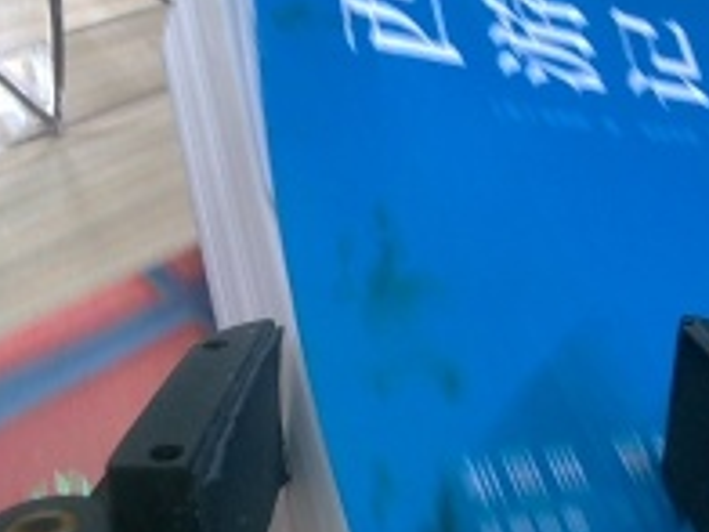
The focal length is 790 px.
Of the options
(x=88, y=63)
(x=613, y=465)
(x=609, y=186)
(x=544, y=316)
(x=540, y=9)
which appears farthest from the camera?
(x=88, y=63)

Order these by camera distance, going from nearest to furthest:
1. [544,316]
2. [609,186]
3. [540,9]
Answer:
[544,316], [609,186], [540,9]

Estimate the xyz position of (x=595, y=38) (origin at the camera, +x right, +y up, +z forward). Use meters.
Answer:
(0.052, 0.049, 0.171)

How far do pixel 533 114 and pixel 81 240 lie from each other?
0.468 feet

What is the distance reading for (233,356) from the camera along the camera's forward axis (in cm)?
8.4

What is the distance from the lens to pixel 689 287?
133 mm

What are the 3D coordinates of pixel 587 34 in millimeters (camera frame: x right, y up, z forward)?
(50, 49, 170)

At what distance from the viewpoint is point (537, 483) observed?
0.323 ft

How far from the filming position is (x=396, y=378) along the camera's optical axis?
10.3cm

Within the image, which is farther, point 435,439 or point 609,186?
point 609,186

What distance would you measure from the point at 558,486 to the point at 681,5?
0.465ft

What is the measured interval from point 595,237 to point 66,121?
19.1cm

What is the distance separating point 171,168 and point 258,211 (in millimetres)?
161

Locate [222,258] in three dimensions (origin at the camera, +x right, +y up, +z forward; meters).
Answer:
(-0.020, 0.001, 0.120)

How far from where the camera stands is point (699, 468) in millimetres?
83

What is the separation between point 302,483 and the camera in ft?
0.290

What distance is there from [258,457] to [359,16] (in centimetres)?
9.2

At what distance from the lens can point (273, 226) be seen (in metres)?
0.110

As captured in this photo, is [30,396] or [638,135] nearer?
[30,396]

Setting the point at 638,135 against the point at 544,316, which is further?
the point at 638,135

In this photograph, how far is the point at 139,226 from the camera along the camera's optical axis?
0.242 metres

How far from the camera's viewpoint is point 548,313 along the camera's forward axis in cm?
11.9

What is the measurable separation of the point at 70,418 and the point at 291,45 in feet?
0.238
